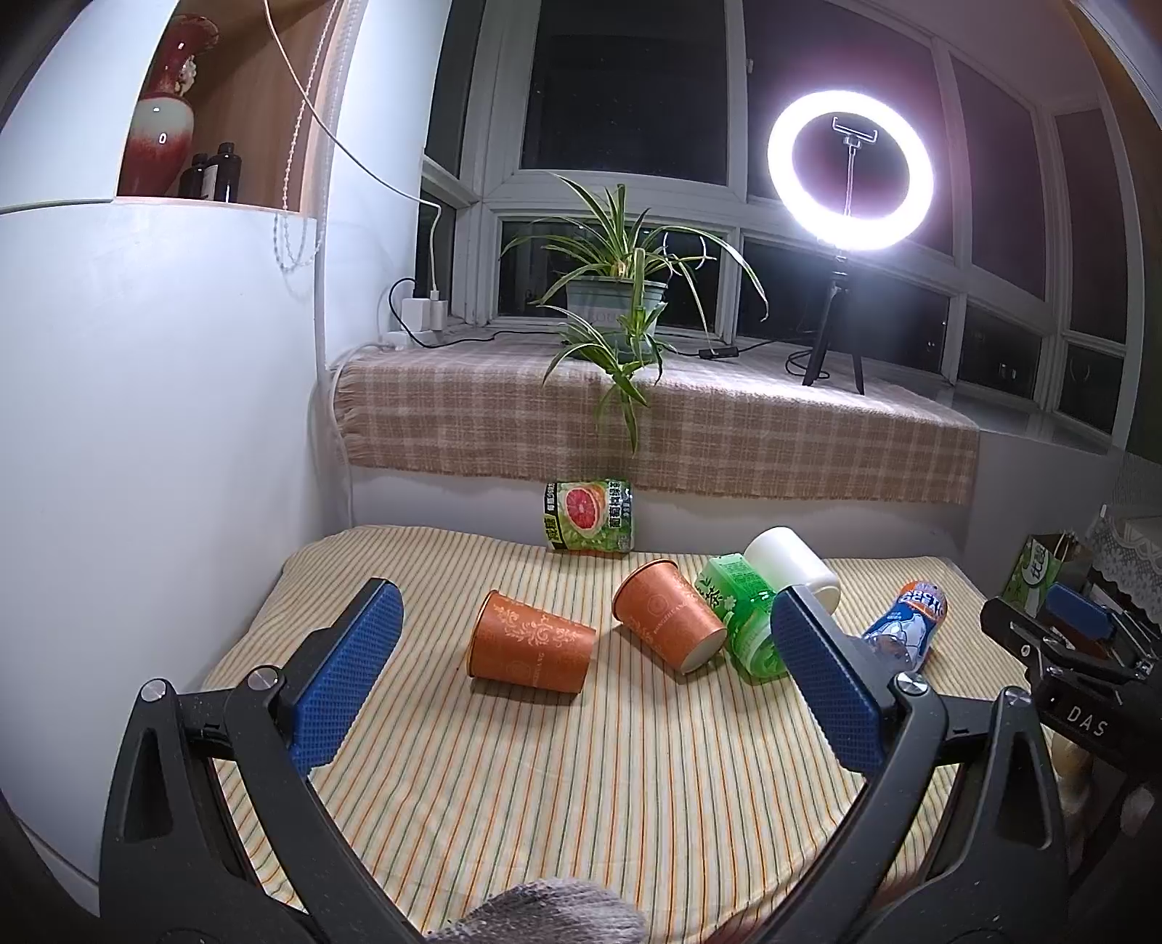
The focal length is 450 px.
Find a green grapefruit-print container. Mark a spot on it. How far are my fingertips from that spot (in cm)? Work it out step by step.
Where the fingertips would meet: at (580, 574), depth ≈ 13.1 cm
Green grapefruit-print container: at (587, 515), depth ≈ 47.6 cm
Ahead = object depth − fingertip depth = 47.6 − 13.1 = 34.5 cm
Right of the fingertips ≈ 0.6 cm
Down from the fingertips ≈ 2.7 cm
Total distance = √(ahead² + right² + down²) = √(34.5² + 0.6² + 2.7²) = 34.6 cm
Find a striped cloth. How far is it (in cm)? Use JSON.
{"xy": [691, 794], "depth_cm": 22.3}
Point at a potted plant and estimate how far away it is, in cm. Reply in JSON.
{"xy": [603, 283], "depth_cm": 56.7}
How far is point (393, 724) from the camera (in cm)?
25.7
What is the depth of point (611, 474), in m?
0.53
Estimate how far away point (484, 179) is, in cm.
104.5
